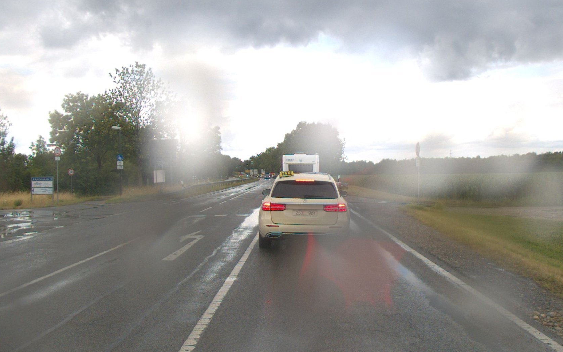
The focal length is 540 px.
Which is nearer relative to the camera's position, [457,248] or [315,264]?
[315,264]

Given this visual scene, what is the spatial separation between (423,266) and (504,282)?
133 centimetres

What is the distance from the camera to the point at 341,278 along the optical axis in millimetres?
7871

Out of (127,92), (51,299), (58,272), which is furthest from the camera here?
(127,92)

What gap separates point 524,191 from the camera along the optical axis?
34119 millimetres

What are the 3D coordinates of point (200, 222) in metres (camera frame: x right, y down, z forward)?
(-2.53, 1.38, 17.07)

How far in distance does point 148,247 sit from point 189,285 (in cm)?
409

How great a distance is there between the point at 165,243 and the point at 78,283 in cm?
437

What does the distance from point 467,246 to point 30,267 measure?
29.4ft

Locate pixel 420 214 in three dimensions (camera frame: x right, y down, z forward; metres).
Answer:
(5.34, 1.41, 20.67)

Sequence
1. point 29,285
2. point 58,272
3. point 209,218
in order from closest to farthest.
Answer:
point 29,285 < point 58,272 < point 209,218

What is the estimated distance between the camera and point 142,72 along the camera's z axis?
5166cm

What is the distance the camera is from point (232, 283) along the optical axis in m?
7.48

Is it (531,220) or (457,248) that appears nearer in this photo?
(457,248)

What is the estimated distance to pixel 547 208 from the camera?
28615 millimetres

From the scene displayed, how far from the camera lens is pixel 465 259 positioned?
400 inches

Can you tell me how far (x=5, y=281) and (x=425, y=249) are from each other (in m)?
7.70

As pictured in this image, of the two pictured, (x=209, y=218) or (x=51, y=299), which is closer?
(x=51, y=299)

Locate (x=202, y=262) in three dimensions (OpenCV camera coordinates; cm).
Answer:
(-135, 140, 934)

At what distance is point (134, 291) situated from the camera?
702 centimetres

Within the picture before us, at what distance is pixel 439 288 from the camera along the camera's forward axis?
723 centimetres

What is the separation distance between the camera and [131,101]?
50.6 m

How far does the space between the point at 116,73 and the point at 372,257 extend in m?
47.2
